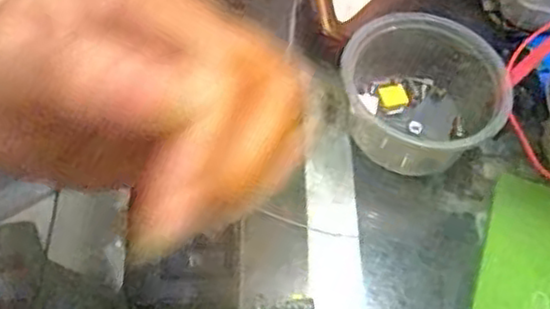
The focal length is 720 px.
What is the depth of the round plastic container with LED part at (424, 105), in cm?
34.9
